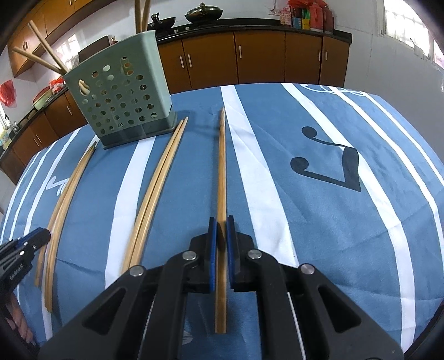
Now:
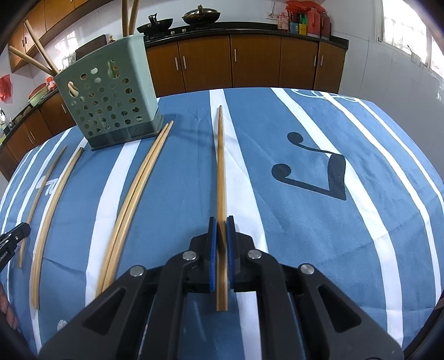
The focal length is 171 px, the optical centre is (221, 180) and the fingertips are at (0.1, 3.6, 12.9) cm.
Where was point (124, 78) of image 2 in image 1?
[138, 74]
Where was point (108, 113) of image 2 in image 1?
[122, 110]
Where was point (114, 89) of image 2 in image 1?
[128, 85]
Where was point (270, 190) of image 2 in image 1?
[290, 182]
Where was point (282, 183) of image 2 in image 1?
[301, 175]
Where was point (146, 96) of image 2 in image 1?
[160, 92]
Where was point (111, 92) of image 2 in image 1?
[124, 89]
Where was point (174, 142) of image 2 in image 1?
[190, 138]
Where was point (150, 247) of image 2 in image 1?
[173, 242]
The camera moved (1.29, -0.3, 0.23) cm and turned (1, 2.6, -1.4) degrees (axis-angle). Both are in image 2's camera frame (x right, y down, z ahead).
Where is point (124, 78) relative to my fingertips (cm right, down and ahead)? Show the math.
Match in image 1: (138, 74)
Lens distortion: too large to triangulate
Depth by eye ~ 15.0 cm
Right of the camera ~ -11.4 cm
Down from the camera ~ -12.1 cm
From the fingertips = (right, down, depth) - fingertips = (-11.4, -12.1, 15.0) - (0.1, 3.6, 12.9) = (-11.5, -15.7, 2.1) cm
Between the fingers? no
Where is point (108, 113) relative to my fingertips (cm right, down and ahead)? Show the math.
Match in image 1: (122, 110)
Lens distortion: too large to triangulate
Depth by eye ~ 18.2 cm
Right of the camera ~ -15.2 cm
Down from the camera ~ -9.2 cm
From the fingertips = (right, down, depth) - fingertips = (-15.2, -9.2, 18.2) - (0.1, 3.6, 12.9) = (-15.3, -12.8, 5.3) cm
Between the fingers? no
